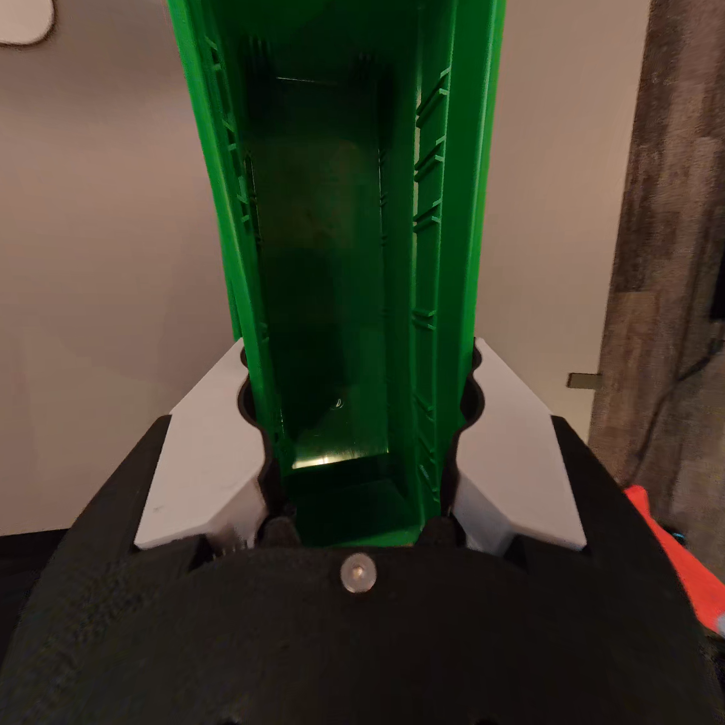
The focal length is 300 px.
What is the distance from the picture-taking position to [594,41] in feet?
1.00

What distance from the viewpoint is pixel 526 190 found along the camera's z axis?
326mm

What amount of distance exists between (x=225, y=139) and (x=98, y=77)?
0.30 m

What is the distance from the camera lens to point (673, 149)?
1.02 metres

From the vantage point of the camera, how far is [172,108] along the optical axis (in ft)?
0.89

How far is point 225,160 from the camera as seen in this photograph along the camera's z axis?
96 millimetres

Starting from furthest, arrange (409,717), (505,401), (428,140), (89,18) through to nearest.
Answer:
1. (89,18)
2. (428,140)
3. (505,401)
4. (409,717)

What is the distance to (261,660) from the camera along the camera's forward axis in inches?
1.59

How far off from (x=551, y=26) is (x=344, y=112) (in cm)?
30.1

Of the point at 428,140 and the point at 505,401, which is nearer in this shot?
the point at 505,401

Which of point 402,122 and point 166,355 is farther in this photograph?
point 166,355

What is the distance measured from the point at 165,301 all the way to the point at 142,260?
0.138 ft

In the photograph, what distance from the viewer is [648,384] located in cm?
121.9

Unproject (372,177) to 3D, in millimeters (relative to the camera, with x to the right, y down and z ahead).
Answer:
(6, -109, 178)

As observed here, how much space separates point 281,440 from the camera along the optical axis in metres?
0.19

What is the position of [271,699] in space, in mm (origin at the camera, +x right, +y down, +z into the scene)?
(-11, 42, 38)

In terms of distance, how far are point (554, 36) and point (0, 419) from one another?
26.34 inches

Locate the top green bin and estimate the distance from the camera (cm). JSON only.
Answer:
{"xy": [325, 255], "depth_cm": 18.2}
